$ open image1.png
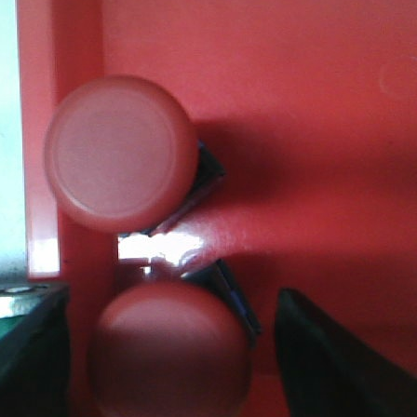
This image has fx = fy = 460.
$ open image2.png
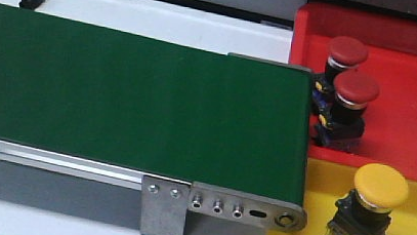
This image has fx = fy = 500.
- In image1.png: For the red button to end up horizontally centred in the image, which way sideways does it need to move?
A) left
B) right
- B
